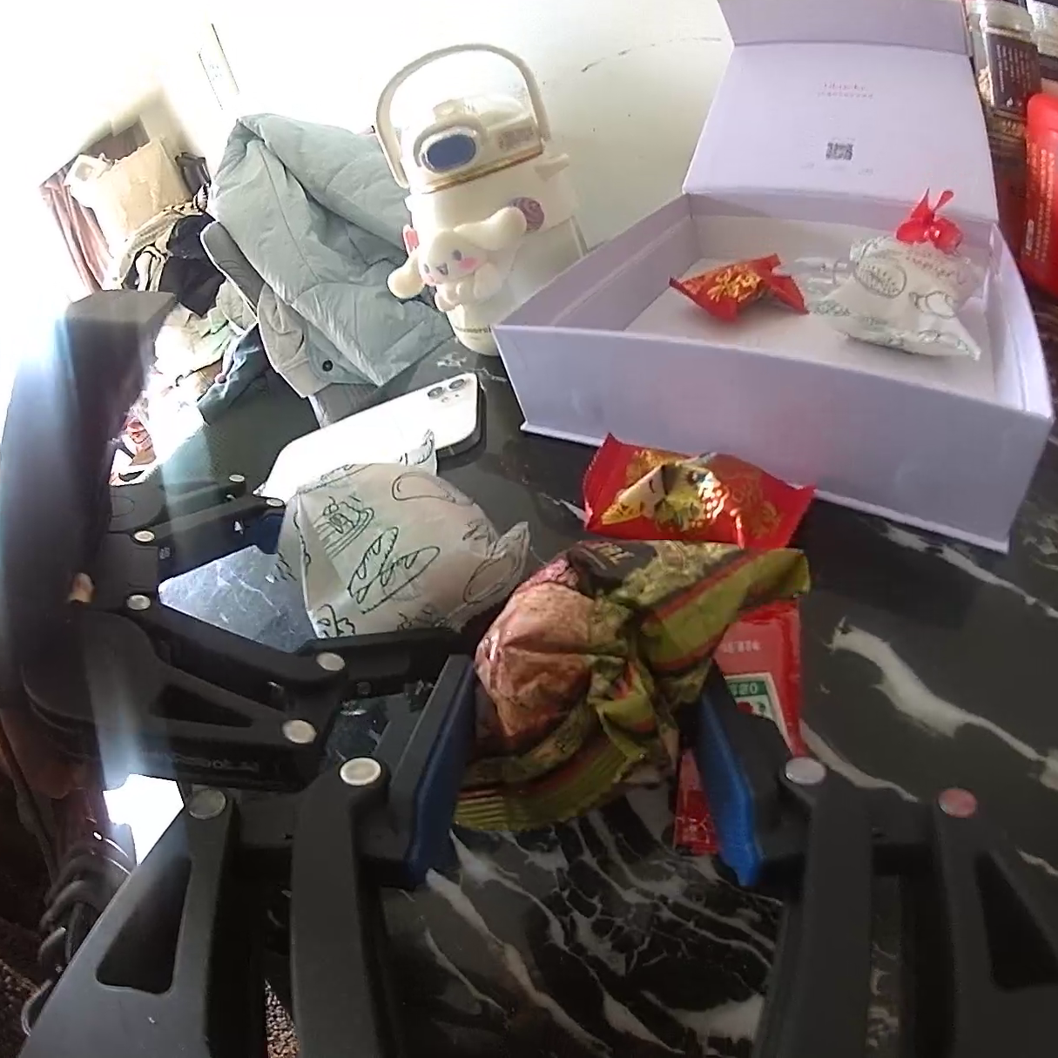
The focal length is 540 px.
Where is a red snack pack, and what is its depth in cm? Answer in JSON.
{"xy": [639, 494], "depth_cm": 17.7}
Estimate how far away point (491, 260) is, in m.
0.248
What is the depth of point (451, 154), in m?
0.214
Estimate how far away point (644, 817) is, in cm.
13.2
